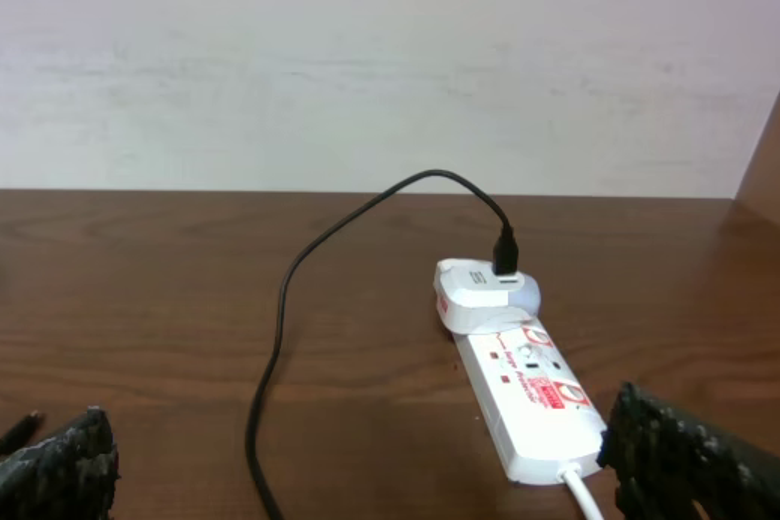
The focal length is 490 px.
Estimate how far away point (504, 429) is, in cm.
27.9
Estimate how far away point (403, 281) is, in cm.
44.8
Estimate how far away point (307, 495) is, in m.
0.263
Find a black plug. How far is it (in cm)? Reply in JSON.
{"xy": [507, 247], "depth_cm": 33.8}
